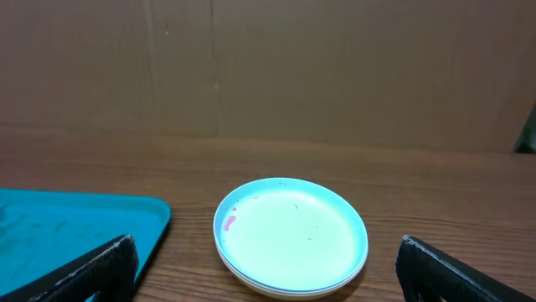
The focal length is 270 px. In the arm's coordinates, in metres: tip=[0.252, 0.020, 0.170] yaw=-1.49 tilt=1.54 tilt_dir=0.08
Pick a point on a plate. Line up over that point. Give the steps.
Plate: pixel (291, 231)
Going straight down, the gripper lands: below the image
Error right in the image ~ 0.034 m
Error up in the image ~ 0.199 m
Image right, in the arm's axes = (cos(yaw), sin(yaw)) = (cos(-1.49), sin(-1.49)) = (0.081, -0.997)
Image up, in the arm's axes = (-sin(yaw), cos(yaw)) = (0.997, 0.081)
Move = error right * image right + error up * image up = 0.034 * (0.081, -0.997) + 0.199 * (0.997, 0.081) = (0.201, -0.018) m
Goal = tip + move = (0.252, 0.020) + (0.201, -0.018) = (0.453, 0.002) m
Length of the move = sqrt(0.201**2 + (-0.018)**2) = 0.202 m
Lined up to begin with (within 0.02 m)? 0.202 >= 0.02, so no
